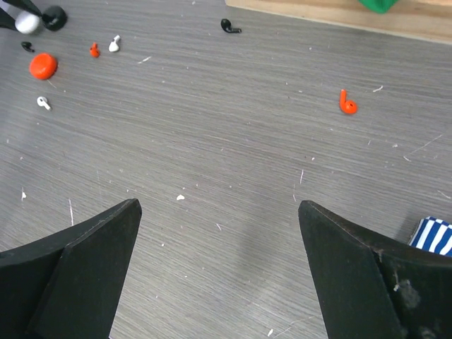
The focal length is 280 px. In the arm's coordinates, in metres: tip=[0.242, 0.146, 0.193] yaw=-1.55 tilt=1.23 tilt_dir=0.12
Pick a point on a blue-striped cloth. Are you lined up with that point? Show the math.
Blue-striped cloth: pixel (432, 236)
Where the gripper would land if lowered vertically: (266, 239)
Error right in the picture ≈ 0.149 m
Error up in the picture ≈ -0.007 m
Picture right, in the arm's axes = (cos(yaw), sin(yaw)) = (cos(-1.55), sin(-1.55)) = (0.021, -1.000)
Picture up, in the arm's axes = (-sin(yaw), cos(yaw)) = (1.000, 0.021)
Move = error right × picture right + error up × picture up = 0.149 × (0.021, -1.000) + (-0.007) × (1.000, 0.021) = (-0.004, -0.149) m
Goal = tip + move = (0.242, 0.146) + (-0.004, -0.149) = (0.238, -0.003) m
Distance to move = √((-0.004)² + (-0.149)²) = 0.149 m
Lined up (within 0.02 m)? 0.149 ≥ 0.02, so no
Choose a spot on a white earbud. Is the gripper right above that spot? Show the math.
White earbud: pixel (114, 47)
Where the gripper would land if lowered vertically: (266, 239)
Error right in the picture ≈ -0.233 m
Error up in the picture ≈ 0.320 m
Picture right, in the arm's axes = (cos(yaw), sin(yaw)) = (cos(-1.55), sin(-1.55)) = (0.021, -1.000)
Picture up, in the arm's axes = (-sin(yaw), cos(yaw)) = (1.000, 0.021)
Move = error right × picture right + error up × picture up = -0.233 × (0.021, -1.000) + 0.320 × (1.000, 0.021) = (0.315, 0.240) m
Goal = tip + move = (0.242, 0.146) + (0.315, 0.240) = (0.557, 0.386) m
Distance to move = √(0.315² + 0.240²) = 0.396 m
Lined up (within 0.02 m)? 0.396 ≥ 0.02, so no
